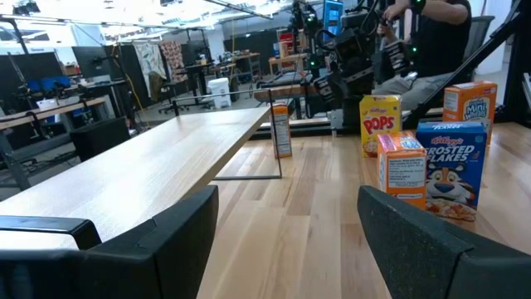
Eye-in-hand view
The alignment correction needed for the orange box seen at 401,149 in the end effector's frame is 5.4 inches to the right and 1.7 inches down.
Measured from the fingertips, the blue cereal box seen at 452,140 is 12.0 inches away.
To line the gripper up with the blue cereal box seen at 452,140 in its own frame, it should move 8.4 inches to the right and 1.7 inches down.
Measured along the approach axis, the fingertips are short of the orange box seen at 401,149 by 7.1 inches.
